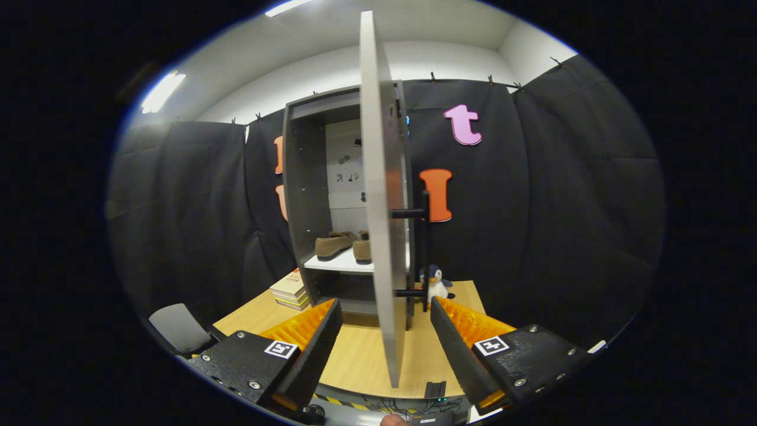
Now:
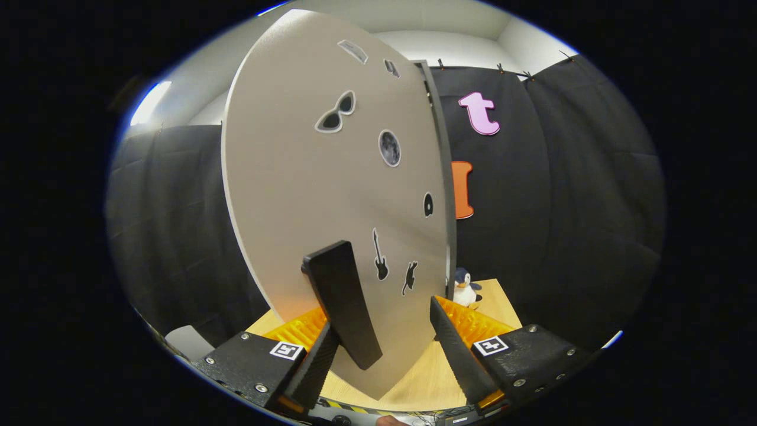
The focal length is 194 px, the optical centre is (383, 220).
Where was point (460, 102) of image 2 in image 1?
[445, 114]
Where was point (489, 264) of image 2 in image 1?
[465, 267]
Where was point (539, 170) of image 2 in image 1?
[518, 178]
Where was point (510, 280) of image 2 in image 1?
[485, 283]
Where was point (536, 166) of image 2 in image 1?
[515, 175]
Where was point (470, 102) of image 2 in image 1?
[455, 114]
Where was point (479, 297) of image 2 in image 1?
[451, 295]
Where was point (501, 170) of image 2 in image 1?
[479, 178]
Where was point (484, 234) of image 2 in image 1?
[460, 237]
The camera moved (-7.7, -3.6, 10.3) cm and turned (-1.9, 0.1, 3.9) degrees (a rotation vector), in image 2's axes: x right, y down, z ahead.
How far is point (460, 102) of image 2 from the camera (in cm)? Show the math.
Same point in image 1: (445, 114)
Lens distortion: too large to triangulate
Depth: about 63.9 cm
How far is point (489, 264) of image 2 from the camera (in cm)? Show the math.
Same point in image 1: (465, 267)
Lens distortion: too large to triangulate
Depth: about 81.5 cm
